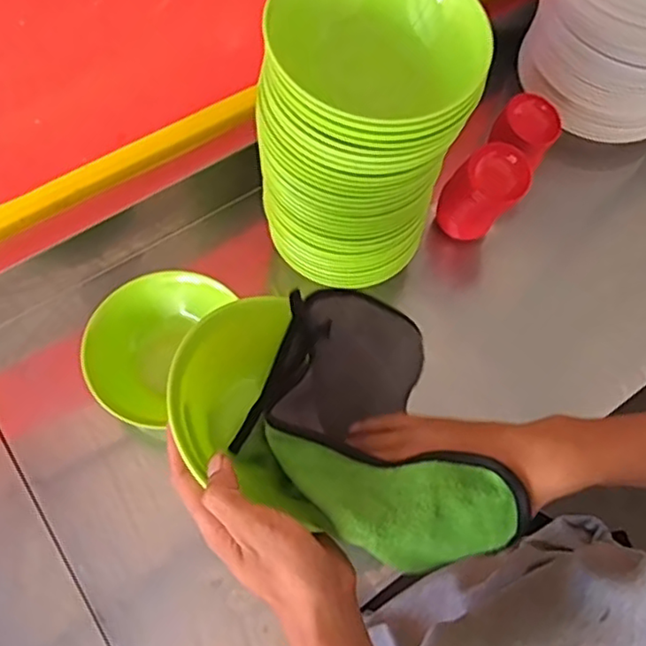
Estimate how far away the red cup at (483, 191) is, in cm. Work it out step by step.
Edge pixels: (521, 151), (442, 231)
Actual size ≈ 13.2 cm
Apparent size = √((521 − 442)² + (231 − 151)²) = 112 px
Focal length ≈ 630 px
Distance from the camera = focal length × actual size / apparent size = 630 × 13.2 / 112 = 74.2 cm
